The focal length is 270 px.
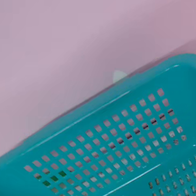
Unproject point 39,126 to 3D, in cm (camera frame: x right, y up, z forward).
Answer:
(-6.5, -3.4, 35.7)

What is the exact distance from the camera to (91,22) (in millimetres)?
293

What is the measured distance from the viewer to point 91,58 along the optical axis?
0.316 m

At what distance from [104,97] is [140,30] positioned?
7.9 cm

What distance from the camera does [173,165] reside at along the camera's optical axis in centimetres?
31.4

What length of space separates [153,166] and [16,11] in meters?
0.200

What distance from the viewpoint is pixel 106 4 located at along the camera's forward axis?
284 mm

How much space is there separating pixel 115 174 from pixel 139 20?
0.164 m

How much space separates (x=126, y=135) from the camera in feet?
0.988

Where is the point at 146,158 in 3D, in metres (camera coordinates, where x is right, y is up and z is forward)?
(0.057, -0.066, 0.319)

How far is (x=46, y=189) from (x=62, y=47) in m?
0.146

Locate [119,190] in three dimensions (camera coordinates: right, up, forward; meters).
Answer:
(0.026, -0.107, 0.334)

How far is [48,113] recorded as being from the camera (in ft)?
1.142

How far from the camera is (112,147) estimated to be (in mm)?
308

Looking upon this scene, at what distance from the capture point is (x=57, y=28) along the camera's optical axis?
0.291 metres

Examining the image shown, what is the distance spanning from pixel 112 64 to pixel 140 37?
0.139ft

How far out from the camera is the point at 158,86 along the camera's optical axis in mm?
274

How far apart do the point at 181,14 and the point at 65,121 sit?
0.537 ft
